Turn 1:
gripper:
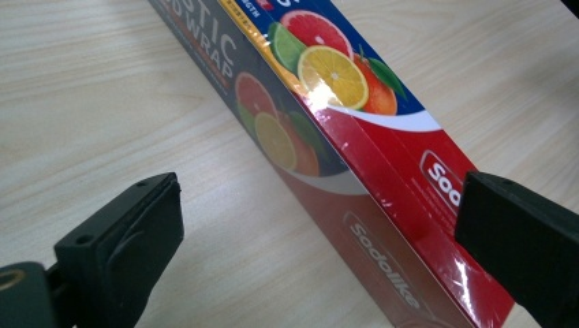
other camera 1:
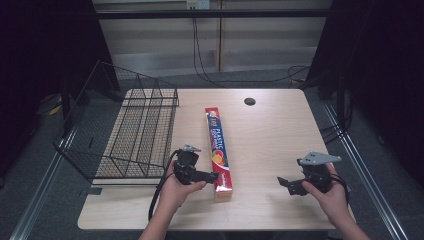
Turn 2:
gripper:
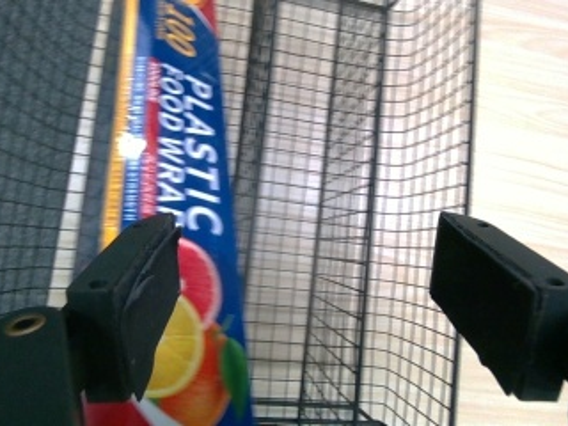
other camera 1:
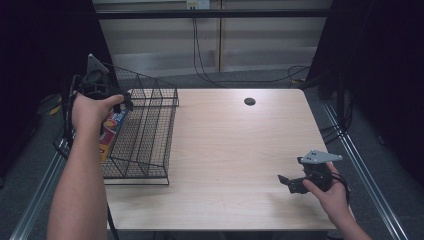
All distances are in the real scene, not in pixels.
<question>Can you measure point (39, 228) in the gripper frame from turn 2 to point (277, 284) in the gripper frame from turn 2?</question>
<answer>Point (277, 284) in the gripper frame from turn 2 lies at a distance from point (39, 228) in the gripper frame from turn 2 of about 17.9 cm.</answer>
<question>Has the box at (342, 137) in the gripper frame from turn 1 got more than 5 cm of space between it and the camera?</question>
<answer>Yes.</answer>
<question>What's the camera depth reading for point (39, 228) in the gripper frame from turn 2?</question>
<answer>From the lens, point (39, 228) in the gripper frame from turn 2 is about 25.2 cm away.</answer>
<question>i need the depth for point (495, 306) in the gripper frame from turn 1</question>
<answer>The z-distance from the camera to point (495, 306) in the gripper frame from turn 1 is 10.2 cm.</answer>
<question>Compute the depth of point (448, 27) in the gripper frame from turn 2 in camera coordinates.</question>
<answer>Point (448, 27) in the gripper frame from turn 2 lies at roughly 36.3 cm from the camera.</answer>
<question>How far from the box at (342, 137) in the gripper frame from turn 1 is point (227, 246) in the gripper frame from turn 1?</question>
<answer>Taking depth into account, point (227, 246) in the gripper frame from turn 1 and the box at (342, 137) in the gripper frame from turn 1 are 7.2 cm apart.</answer>
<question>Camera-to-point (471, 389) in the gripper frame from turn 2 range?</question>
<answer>The z-distance from the camera to point (471, 389) in the gripper frame from turn 2 is 34.8 cm.</answer>
